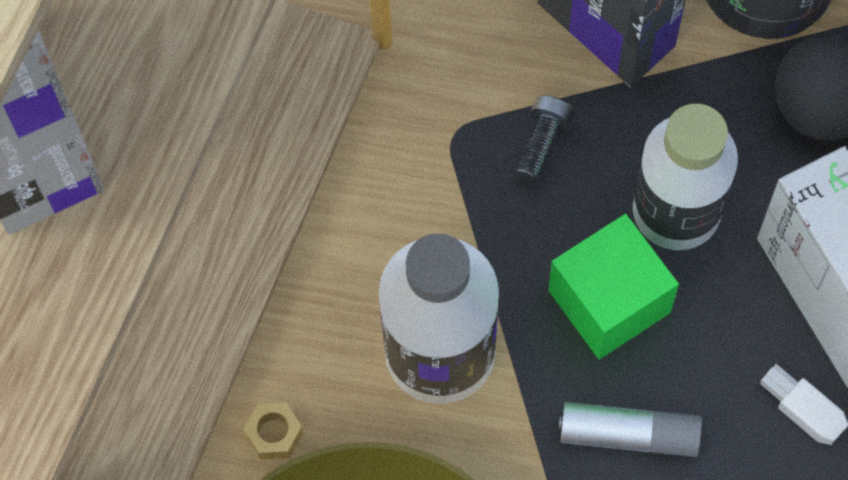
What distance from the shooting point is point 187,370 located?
3.746 feet

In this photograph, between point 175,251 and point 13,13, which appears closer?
point 13,13

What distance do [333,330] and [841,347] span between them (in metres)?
0.262

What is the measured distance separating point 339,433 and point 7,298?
281 millimetres

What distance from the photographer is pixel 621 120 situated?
1.195 metres

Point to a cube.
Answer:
(612, 286)

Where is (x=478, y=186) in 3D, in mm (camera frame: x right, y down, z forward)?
(29, -29, 1183)

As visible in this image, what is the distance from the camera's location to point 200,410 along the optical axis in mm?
1134

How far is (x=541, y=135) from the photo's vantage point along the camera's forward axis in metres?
1.175

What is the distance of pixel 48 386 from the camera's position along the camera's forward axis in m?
0.885

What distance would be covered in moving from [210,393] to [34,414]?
0.260 meters

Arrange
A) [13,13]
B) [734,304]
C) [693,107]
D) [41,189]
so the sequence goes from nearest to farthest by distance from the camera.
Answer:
[13,13]
[41,189]
[693,107]
[734,304]

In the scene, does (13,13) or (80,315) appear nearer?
(13,13)

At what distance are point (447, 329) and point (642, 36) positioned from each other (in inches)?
8.05

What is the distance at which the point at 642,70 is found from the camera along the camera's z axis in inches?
46.98

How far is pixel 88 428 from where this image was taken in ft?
3.714

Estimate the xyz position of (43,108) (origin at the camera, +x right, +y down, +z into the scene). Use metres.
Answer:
(-0.142, -0.049, 0.823)

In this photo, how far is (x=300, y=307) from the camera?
1162mm

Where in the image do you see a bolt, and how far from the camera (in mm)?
(544,133), 1176 mm
